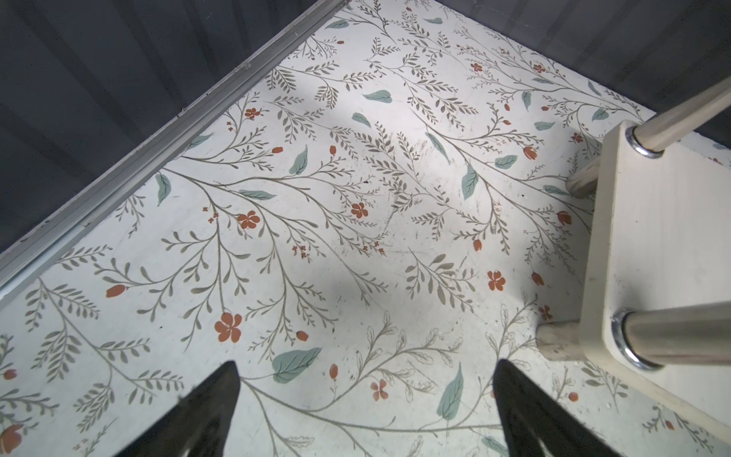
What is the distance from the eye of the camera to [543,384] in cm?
18.9

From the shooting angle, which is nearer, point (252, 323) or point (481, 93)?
point (252, 323)

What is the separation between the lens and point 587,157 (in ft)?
0.95

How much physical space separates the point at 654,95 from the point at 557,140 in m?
0.22

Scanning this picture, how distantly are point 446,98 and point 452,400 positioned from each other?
0.905 feet

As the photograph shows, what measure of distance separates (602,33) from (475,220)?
1.116ft

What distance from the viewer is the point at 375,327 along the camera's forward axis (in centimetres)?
18.9

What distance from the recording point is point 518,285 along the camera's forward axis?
8.56 inches

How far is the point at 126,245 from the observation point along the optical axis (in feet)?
0.61

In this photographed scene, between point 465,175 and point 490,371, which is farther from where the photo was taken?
point 465,175

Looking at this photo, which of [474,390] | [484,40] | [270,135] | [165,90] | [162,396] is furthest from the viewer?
[484,40]

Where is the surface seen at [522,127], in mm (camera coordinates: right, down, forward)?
(178, -107, 293)

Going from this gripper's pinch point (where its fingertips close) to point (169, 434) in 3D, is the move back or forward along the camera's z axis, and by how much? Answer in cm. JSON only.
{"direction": "back", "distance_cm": 3.1}

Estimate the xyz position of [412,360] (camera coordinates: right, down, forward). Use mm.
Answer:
(33, 89, 184)

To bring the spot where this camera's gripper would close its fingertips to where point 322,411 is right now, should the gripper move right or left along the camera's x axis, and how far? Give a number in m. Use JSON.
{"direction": "left", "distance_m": 0.027}

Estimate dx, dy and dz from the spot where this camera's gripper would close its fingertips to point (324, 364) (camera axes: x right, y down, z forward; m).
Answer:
(-0.028, 0.036, 0.081)

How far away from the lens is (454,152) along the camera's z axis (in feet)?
0.87

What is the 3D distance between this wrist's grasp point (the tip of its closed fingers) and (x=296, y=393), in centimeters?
9.8

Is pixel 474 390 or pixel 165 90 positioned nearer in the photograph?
pixel 474 390

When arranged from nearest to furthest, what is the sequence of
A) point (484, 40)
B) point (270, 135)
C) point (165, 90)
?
point (270, 135)
point (165, 90)
point (484, 40)

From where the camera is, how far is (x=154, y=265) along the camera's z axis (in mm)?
184

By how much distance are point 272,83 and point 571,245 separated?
0.33 meters

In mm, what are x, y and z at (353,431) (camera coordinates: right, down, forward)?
(-8, 120, 163)

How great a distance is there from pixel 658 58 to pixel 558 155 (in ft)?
0.72

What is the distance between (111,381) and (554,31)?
23.17 inches

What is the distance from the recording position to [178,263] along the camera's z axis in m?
0.19

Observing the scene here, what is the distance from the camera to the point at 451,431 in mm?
170
